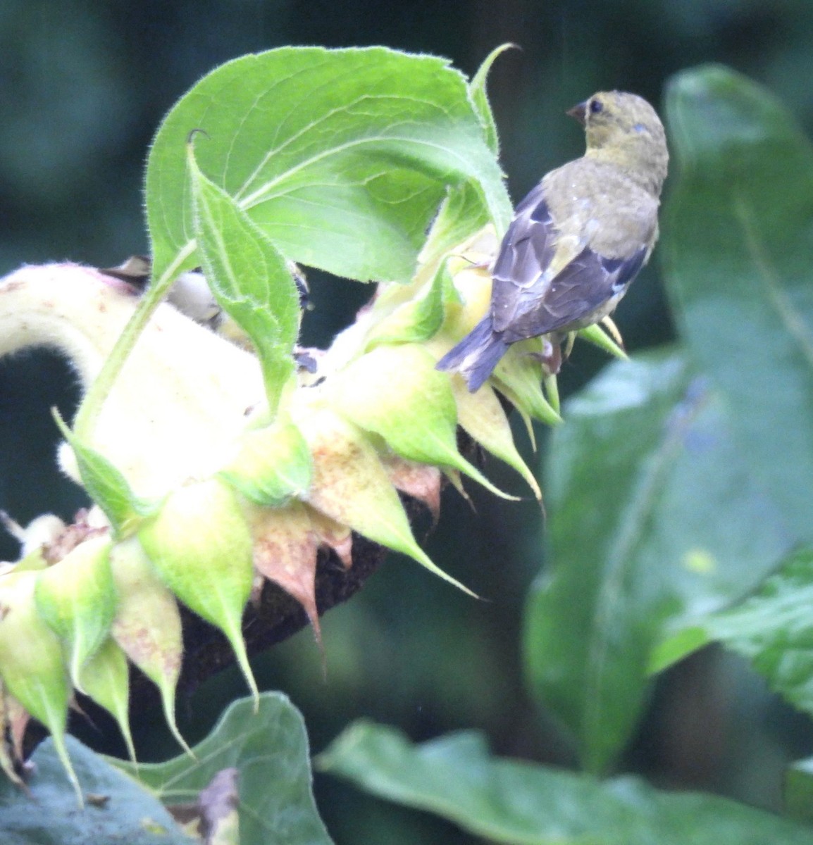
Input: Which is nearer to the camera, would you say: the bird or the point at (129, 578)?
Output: point at (129, 578)
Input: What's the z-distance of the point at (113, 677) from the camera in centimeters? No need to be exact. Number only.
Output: 55
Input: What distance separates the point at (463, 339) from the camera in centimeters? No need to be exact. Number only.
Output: 57
